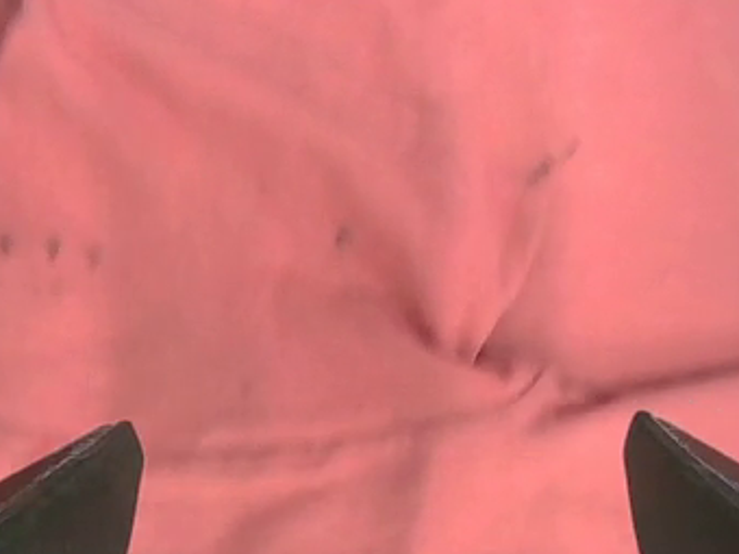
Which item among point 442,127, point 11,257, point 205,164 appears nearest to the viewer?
point 11,257

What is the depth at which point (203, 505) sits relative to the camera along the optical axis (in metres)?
0.277

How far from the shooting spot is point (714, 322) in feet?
1.100

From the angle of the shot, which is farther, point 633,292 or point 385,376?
point 633,292

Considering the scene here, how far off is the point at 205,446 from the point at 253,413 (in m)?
0.019

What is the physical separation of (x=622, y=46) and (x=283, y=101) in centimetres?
13.8

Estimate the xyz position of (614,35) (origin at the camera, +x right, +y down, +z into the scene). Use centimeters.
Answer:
(9.6, -9.4, 33.8)

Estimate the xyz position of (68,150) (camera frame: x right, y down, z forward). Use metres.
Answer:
(-0.097, -0.040, 0.278)

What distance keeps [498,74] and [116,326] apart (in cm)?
16.6

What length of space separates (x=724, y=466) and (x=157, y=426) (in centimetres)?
20.1

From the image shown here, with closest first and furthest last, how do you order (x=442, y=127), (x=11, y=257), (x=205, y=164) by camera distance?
(x=11, y=257) < (x=205, y=164) < (x=442, y=127)

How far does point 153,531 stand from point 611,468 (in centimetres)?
16.8

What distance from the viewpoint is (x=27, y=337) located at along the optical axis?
0.882ft

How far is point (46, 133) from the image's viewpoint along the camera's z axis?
27.7 cm

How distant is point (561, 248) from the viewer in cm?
32.1

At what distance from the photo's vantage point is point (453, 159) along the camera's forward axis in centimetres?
31.4

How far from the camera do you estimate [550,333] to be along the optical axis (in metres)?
0.317

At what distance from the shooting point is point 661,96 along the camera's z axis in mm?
340

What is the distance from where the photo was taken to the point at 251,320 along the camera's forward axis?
28.8 centimetres

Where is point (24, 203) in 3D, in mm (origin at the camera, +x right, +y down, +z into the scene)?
(-109, -23, 273)

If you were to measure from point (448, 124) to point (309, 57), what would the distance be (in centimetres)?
5.5

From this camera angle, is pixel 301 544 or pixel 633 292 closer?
pixel 301 544

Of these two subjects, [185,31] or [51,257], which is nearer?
[51,257]
